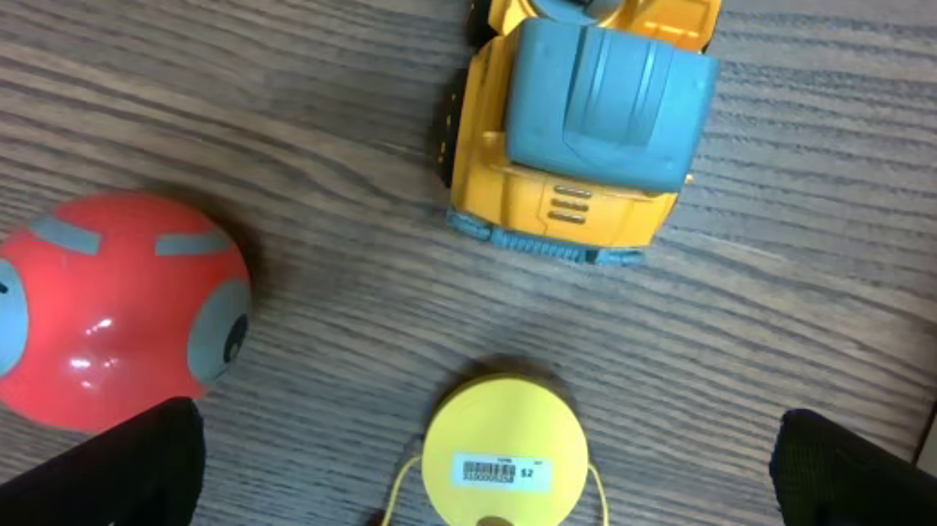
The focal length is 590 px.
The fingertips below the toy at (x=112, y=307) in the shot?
Yes.
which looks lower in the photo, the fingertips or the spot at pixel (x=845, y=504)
The spot at pixel (x=845, y=504) is lower in the photo.
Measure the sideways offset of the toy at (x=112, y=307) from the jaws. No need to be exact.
Looks like 8 centimetres left.
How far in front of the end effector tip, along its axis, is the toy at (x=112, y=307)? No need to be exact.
3 centimetres forward.
